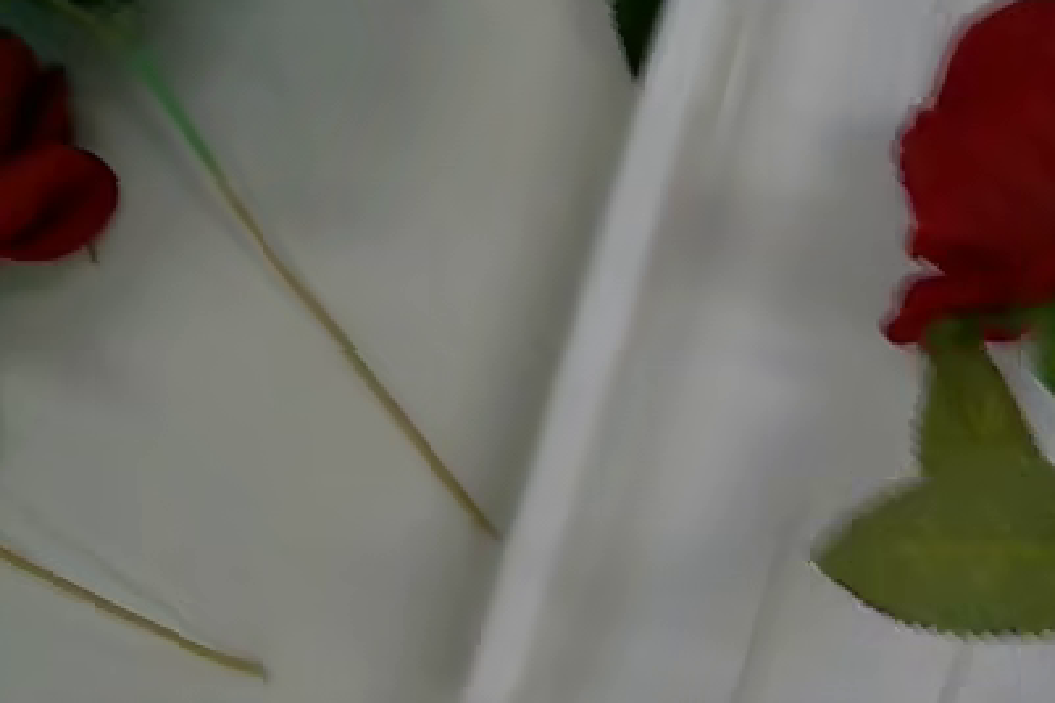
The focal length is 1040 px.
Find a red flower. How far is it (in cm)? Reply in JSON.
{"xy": [3, 159], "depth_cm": 30.0}
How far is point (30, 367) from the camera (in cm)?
33.1
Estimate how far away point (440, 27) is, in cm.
31.4
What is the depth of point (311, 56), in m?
0.321
